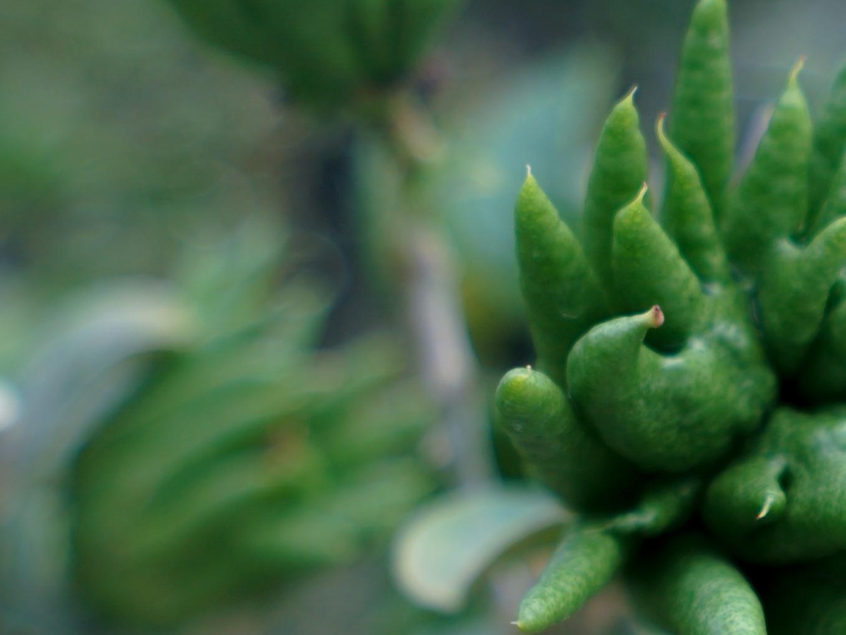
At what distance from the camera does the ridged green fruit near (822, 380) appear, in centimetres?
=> 19.2 cm.
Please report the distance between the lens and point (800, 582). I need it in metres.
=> 0.189 m.
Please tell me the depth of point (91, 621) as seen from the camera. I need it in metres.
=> 0.284 m.
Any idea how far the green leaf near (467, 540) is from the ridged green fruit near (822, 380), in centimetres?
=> 5.3 cm.
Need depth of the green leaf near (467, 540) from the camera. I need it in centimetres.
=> 20.4 cm.
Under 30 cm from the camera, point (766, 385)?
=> Yes.
